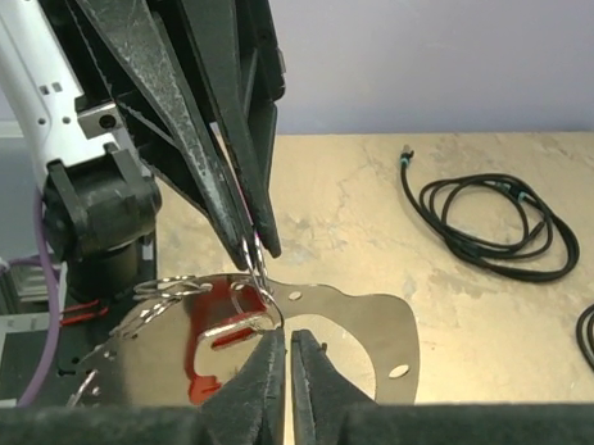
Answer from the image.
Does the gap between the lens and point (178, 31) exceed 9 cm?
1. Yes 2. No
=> 1
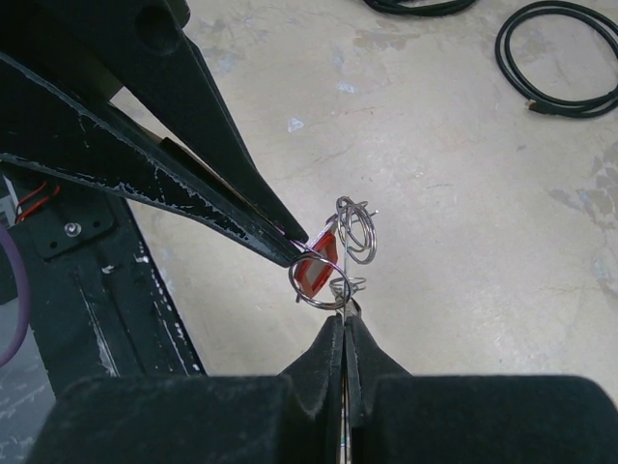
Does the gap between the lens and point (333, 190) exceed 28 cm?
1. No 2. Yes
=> 2
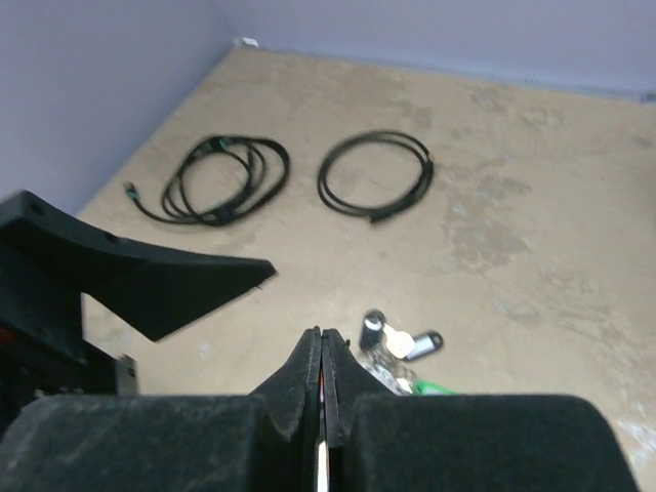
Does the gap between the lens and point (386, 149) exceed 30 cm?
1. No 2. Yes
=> 2
